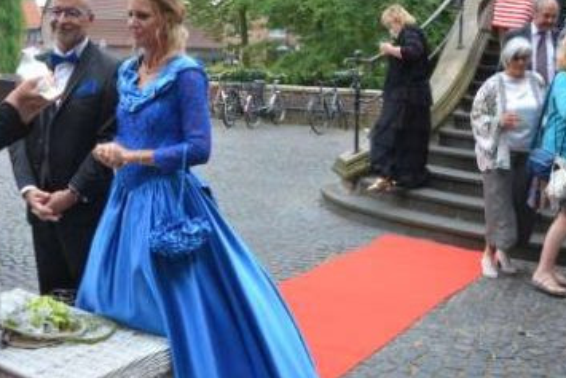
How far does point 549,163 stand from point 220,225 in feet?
10.5

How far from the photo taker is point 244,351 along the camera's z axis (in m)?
2.77

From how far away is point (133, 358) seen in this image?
8.29ft

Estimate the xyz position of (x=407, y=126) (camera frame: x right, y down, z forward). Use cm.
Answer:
(119, -60, 721)

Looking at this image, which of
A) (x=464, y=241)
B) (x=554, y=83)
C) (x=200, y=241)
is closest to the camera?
(x=200, y=241)

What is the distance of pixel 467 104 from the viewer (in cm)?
873

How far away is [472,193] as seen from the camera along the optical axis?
721 centimetres

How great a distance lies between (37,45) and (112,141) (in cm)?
49

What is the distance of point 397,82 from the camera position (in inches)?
286

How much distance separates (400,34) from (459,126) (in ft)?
5.74

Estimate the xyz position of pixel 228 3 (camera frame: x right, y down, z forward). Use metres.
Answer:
(-2.23, -7.56, 30.07)

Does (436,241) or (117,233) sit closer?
(117,233)

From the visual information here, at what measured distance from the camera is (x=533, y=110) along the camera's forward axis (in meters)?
5.49

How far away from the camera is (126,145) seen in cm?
282

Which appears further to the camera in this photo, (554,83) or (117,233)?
(554,83)

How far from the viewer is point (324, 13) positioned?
17828 millimetres

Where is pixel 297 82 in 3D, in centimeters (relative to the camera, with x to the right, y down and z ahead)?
(36, -278, 1928)

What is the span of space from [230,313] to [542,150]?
3.31 meters

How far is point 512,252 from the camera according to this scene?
6.19 metres

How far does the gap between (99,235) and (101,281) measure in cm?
18

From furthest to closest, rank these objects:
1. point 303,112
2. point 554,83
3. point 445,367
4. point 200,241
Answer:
point 303,112 > point 554,83 > point 445,367 > point 200,241

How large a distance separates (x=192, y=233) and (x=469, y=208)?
4.62 metres

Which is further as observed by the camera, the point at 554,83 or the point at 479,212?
the point at 479,212
